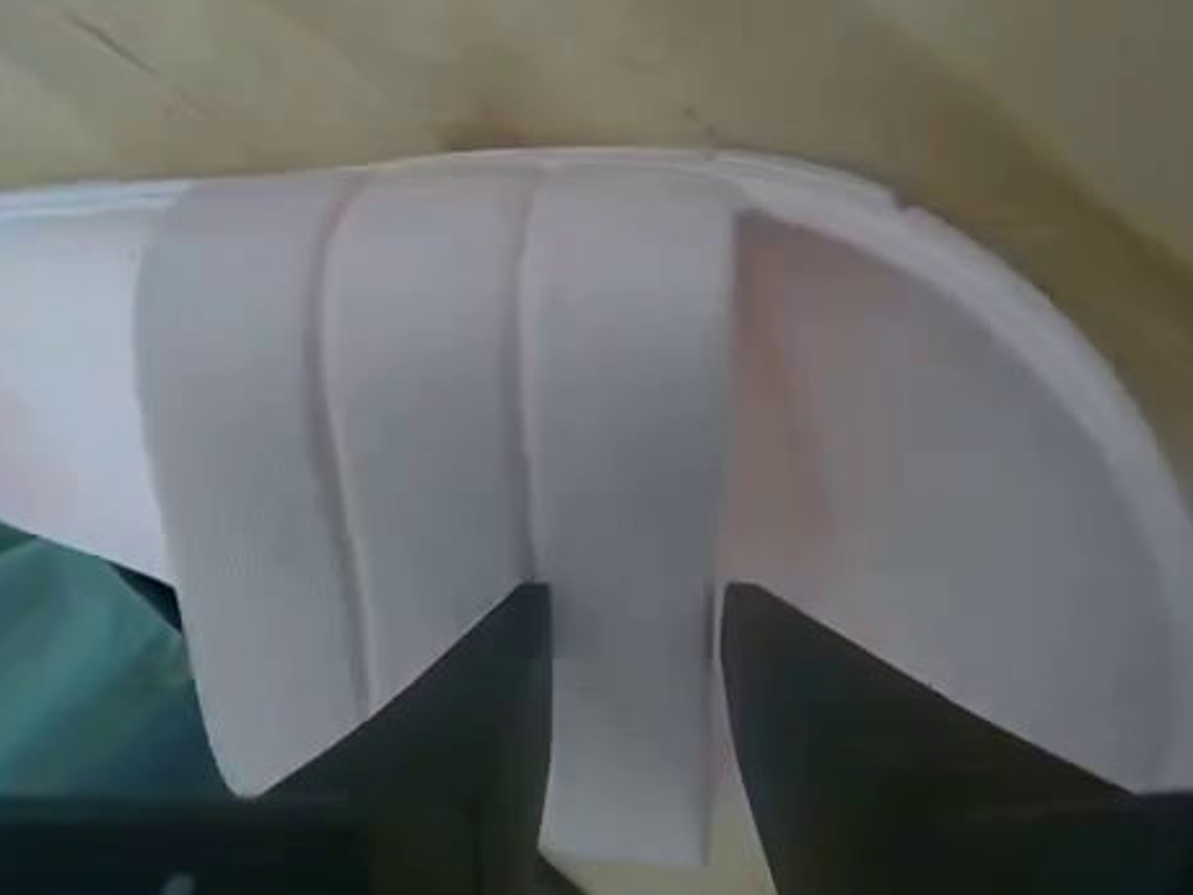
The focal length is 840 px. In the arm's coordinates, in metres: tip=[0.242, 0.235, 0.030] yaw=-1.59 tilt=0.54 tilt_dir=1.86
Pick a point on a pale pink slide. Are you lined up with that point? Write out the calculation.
Pale pink slide: pixel (527, 489)
Where the gripper would land: (674, 579)
Error right in the image ≈ -0.022 m
Error up in the image ≈ 0.010 m
Image right, in the arm's axes = (cos(yaw), sin(yaw)) = (cos(-1.59), sin(-1.59)) = (-0.019, -1.000)
Image up, in the arm's axes = (-sin(yaw), cos(yaw)) = (1.000, -0.019)
Move = error right * image right + error up * image up = -0.022 * (-0.019, -1.000) + 0.010 * (1.000, -0.019) = (0.010, 0.022) m
New position = tip + move = (0.242, 0.235) + (0.010, 0.022) = (0.252, 0.257) m
Distance to move = sqrt(0.010^2 + 0.022^2) = 0.024 m
Lined up (within 0.02 m)? 0.024 >= 0.02, so no
